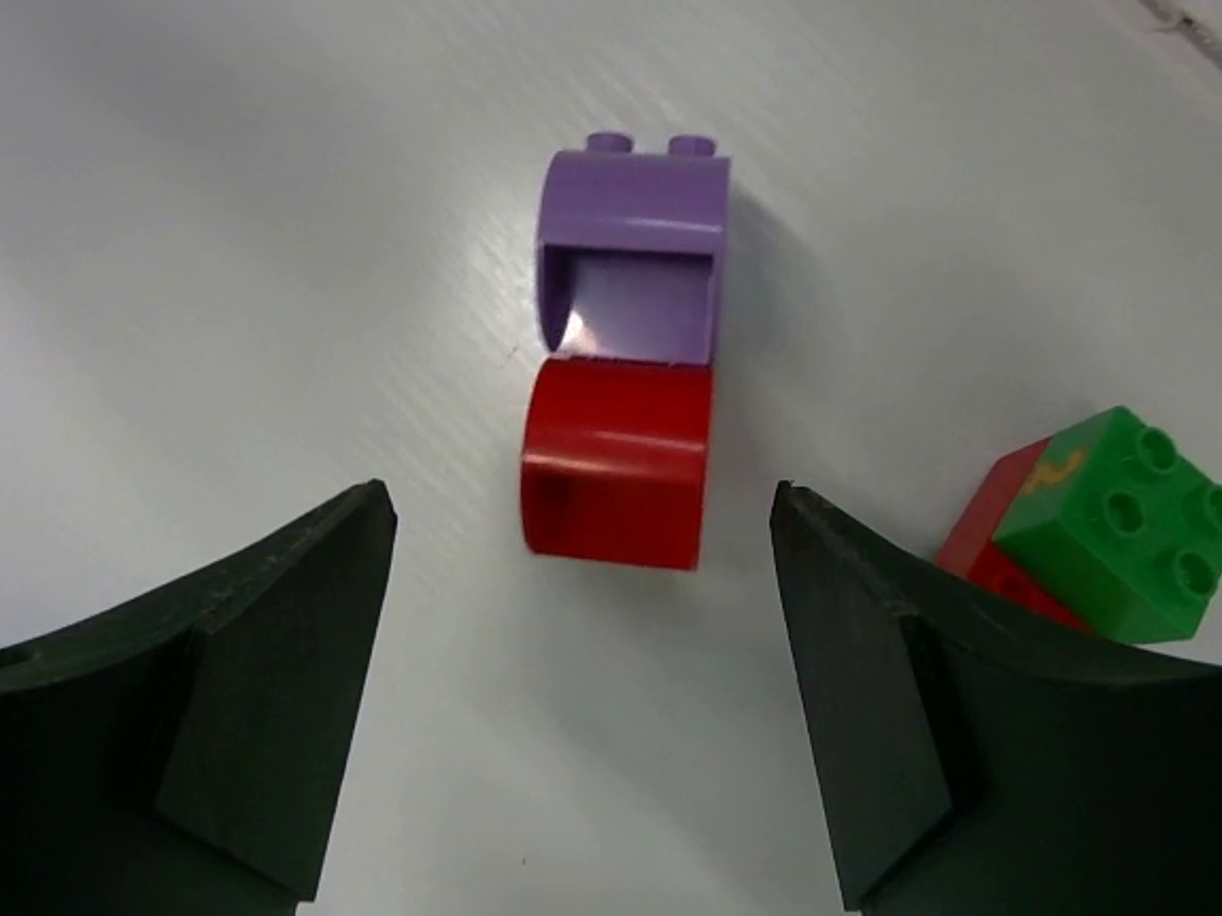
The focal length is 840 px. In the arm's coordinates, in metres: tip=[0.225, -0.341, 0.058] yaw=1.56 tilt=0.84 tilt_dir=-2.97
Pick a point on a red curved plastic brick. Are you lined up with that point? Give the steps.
Red curved plastic brick: pixel (615, 460)
Where the gripper would land if it went straight down: (583, 507)
Offset right in the picture ≈ 0.006 m
Offset up in the picture ≈ 0.009 m
Picture right, in the arm's axes = (cos(yaw), sin(yaw)) = (cos(1.56), sin(1.56)) = (0.011, 1.000)
Picture up, in the arm's axes = (-sin(yaw), cos(yaw)) = (-1.000, 0.011)
Move = offset right × picture right + offset up × picture up = 0.006 × (0.011, 1.000) + 0.009 × (-1.000, 0.011) = (-0.009, 0.006) m
Goal = tip + move = (0.225, -0.341) + (-0.009, 0.006) = (0.216, -0.335) m
Length of the move = √((-0.009)² + 0.006²) = 0.011 m
Lined up (within 0.02 m)? 0.011 < 0.02, so yes
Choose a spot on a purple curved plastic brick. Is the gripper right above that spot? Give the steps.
Purple curved plastic brick: pixel (632, 258)
Where the gripper would land if it went straight down: (583, 507)
Offset right in the picture ≈ 0.008 m
Offset up in the picture ≈ 0.046 m
Picture right, in the arm's axes = (cos(yaw), sin(yaw)) = (cos(1.56), sin(1.56)) = (0.011, 1.000)
Picture up, in the arm's axes = (-sin(yaw), cos(yaw)) = (-1.000, 0.011)
Move = offset right × picture right + offset up × picture up = 0.008 × (0.011, 1.000) + 0.046 × (-1.000, 0.011) = (-0.046, 0.009) m
Goal = tip + move = (0.225, -0.341) + (-0.046, 0.009) = (0.179, -0.332) m
Length of the move = √((-0.046)² + 0.009²) = 0.047 m
Lined up (within 0.02 m)? 0.047 ≥ 0.02, so no
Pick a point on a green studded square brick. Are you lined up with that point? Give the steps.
Green studded square brick: pixel (1127, 526)
Where the gripper would land if it went straight down: (583, 507)
Offset right in the picture ≈ 0.097 m
Offset up in the picture ≈ -0.004 m
Picture right, in the arm's axes = (cos(yaw), sin(yaw)) = (cos(1.56), sin(1.56)) = (0.011, 1.000)
Picture up, in the arm's axes = (-sin(yaw), cos(yaw)) = (-1.000, 0.011)
Move = offset right × picture right + offset up × picture up = 0.097 × (0.011, 1.000) + (-0.004) × (-1.000, 0.011) = (0.005, 0.097) m
Goal = tip + move = (0.225, -0.341) + (0.005, 0.097) = (0.230, -0.244) m
Length of the move = √(0.005² + 0.097²) = 0.097 m
Lined up (within 0.02 m)? 0.097 ≥ 0.02, so no
